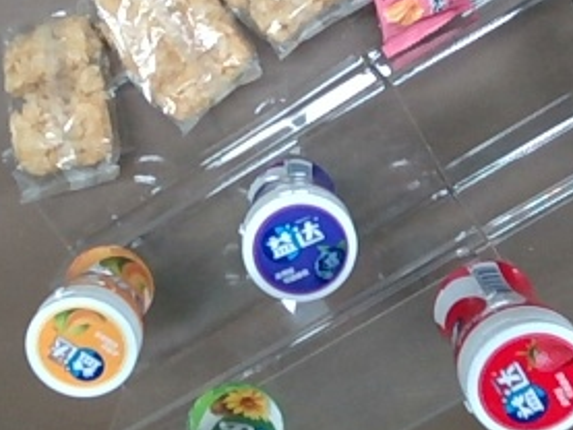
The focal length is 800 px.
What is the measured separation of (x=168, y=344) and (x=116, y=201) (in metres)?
0.112

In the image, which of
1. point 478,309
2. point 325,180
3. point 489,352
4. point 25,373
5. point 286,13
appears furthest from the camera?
point 25,373

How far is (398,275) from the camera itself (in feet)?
1.364

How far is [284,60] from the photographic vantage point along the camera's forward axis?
1.704ft

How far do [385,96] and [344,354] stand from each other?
0.170 metres

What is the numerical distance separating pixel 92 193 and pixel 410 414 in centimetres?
25.8

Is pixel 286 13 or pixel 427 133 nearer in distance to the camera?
pixel 286 13

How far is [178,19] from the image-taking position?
0.477 m

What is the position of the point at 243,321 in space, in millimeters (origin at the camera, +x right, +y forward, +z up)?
(-31, 558, -74)

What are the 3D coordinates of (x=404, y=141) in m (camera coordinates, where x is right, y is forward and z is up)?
(0.075, 0.512, 0.047)

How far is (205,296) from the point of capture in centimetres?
56.6

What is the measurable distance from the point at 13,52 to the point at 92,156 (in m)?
0.087

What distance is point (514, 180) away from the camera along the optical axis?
50.0 cm

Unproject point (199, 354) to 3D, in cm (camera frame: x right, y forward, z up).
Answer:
(-6.2, 57.0, -9.9)

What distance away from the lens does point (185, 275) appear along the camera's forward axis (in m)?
0.562

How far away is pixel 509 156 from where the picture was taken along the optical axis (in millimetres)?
523

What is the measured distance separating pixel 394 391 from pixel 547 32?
260mm

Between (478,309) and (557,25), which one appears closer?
(478,309)

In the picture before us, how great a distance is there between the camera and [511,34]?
0.522 m

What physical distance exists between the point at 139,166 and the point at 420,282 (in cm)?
22.1

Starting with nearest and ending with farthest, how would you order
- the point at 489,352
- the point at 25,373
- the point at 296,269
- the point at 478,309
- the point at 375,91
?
the point at 489,352 → the point at 478,309 → the point at 296,269 → the point at 375,91 → the point at 25,373

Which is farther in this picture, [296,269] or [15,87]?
[15,87]

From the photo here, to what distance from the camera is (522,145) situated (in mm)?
531
